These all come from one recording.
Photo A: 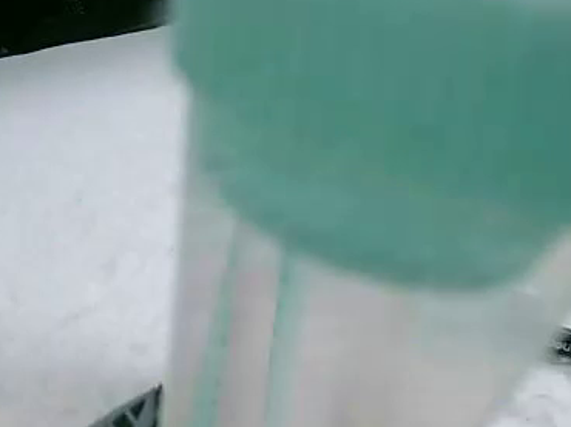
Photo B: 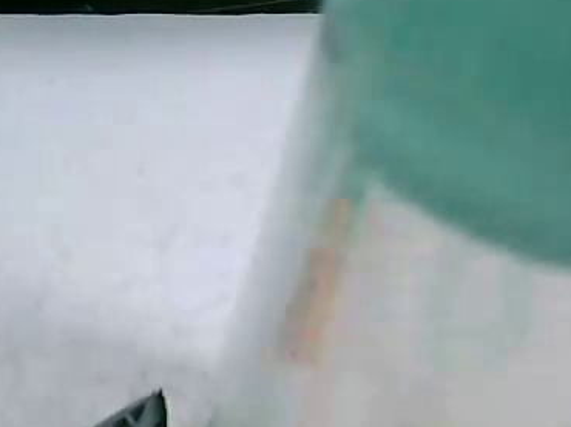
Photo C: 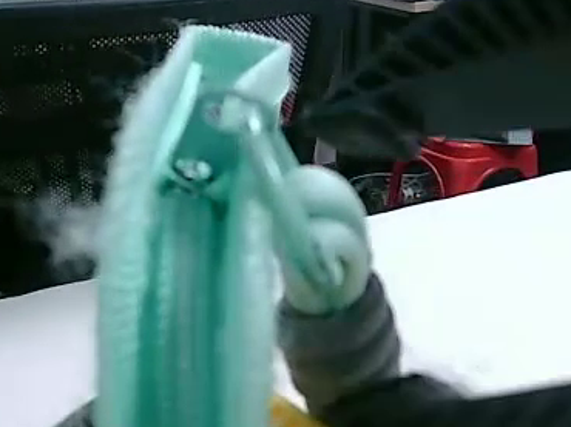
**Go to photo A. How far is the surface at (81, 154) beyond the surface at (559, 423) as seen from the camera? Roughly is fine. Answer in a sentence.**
The range offset of the surface at (81, 154) beyond the surface at (559, 423) is 0.11 m.

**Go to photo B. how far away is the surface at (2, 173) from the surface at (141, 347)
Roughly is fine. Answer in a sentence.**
Measured in 3D, the distance from the surface at (141, 347) to the surface at (2, 173) is 0.12 m.

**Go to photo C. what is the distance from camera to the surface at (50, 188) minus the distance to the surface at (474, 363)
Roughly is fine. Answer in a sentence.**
Depth-wise, the surface at (50, 188) exceeds the surface at (474, 363) by 0.14 m.

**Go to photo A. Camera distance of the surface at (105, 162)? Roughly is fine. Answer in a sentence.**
The distance between the camera and the surface at (105, 162) comes out to 0.36 m.

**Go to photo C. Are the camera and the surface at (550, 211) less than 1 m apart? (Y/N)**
Y

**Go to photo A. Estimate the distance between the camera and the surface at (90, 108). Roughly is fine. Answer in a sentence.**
The surface at (90, 108) lies at roughly 0.40 m from the camera.

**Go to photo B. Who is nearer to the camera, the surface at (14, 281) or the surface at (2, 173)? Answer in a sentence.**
Depth-wise, of the surface at (14, 281) and the surface at (2, 173), the nearer is the surface at (14, 281).

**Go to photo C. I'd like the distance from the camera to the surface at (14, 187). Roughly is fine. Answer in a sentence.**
The range from the camera to the surface at (14, 187) is 0.54 m.

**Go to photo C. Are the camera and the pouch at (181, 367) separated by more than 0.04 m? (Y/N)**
Y

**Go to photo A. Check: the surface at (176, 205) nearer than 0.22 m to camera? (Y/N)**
N

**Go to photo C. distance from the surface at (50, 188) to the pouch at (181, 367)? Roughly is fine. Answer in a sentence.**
The surface at (50, 188) and the pouch at (181, 367) are 0.50 m apart.

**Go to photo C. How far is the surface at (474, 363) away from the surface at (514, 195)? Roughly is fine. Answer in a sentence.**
The segment joining the surface at (474, 363) and the surface at (514, 195) has a length of 0.30 m.

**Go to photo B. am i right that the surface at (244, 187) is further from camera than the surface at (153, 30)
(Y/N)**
N

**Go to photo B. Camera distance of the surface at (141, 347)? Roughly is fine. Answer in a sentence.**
The image puts the surface at (141, 347) at a depth of 0.26 m.

